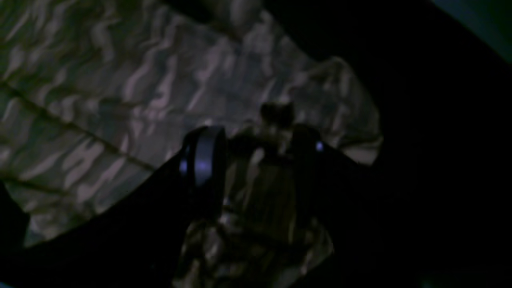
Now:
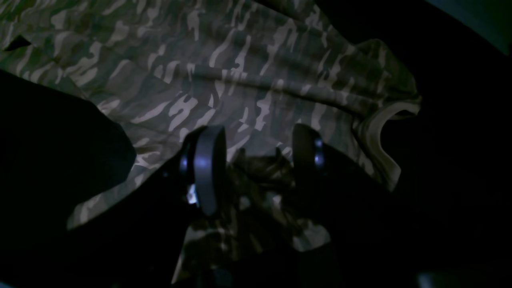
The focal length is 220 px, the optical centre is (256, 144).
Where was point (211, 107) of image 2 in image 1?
[123, 153]
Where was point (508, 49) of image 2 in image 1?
[505, 63]
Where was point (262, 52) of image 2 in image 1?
[191, 77]
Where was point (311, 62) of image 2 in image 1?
[253, 90]
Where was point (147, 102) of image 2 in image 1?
[38, 151]
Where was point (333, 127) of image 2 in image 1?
[273, 173]
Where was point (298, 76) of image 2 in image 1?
[239, 106]
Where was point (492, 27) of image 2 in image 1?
[491, 35]
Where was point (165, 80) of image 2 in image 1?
[65, 117]
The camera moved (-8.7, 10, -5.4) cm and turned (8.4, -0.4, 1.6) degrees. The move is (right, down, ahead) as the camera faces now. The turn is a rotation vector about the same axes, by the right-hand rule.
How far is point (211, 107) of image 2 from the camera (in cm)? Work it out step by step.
Match in image 1: (123, 153)
Lens distortion: small
Corrected for the turn = (123, 153) rotated by (-8.4, 0.4, -1.6) degrees = (123, 189)
Disparity in x = 123 − 211 = -88 px
Pixels from centre = 123 − 256 = -133 px
Depth = (focal length × move right − pixels from centre × move ahead) / disparity = (220 × (-8.7) − (-133) × (-5.4)) / (-88) = (-1914 − 718.2) / (-88) = -2632.2 / (-88) = 29.9 cm
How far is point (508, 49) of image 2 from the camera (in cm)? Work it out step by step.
Match in image 1: (505, 63)
Lens distortion: too large to triangulate
Depth by eye ≈ 44.3 cm
